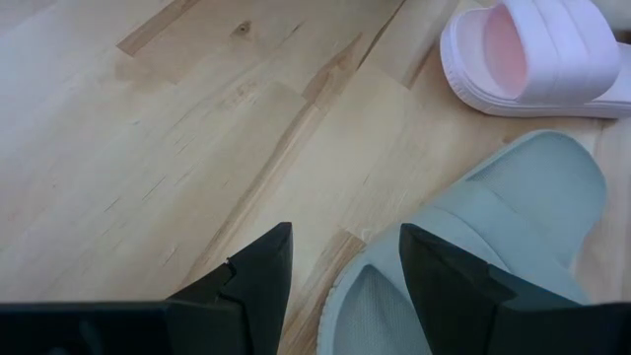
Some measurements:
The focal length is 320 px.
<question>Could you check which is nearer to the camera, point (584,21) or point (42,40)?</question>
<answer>point (42,40)</answer>
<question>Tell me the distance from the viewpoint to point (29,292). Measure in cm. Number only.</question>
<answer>14.6</answer>
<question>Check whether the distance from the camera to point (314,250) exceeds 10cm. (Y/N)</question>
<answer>Y.</answer>
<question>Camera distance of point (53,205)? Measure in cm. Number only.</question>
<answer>16.0</answer>
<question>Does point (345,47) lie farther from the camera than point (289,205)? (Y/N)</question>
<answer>Y.</answer>
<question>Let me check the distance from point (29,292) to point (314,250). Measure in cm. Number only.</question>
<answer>13.9</answer>
